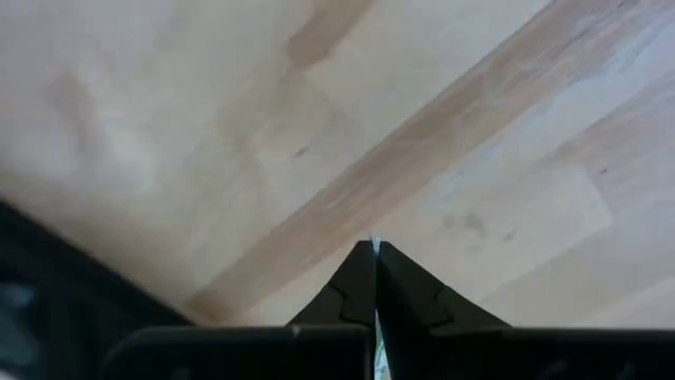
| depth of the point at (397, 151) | 0.123 m |
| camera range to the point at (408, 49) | 0.107 m |
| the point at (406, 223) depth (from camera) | 0.137 m |
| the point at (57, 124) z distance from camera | 0.121 m |
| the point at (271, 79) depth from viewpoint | 0.112 m |
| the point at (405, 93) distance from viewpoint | 0.114 m |
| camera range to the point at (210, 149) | 0.124 m |
